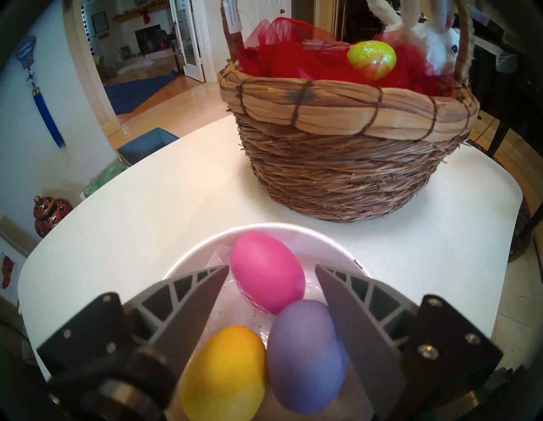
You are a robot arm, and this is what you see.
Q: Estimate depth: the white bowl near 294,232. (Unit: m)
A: 0.137 m
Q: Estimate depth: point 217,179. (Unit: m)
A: 0.254 m
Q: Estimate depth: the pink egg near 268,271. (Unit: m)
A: 0.114 m
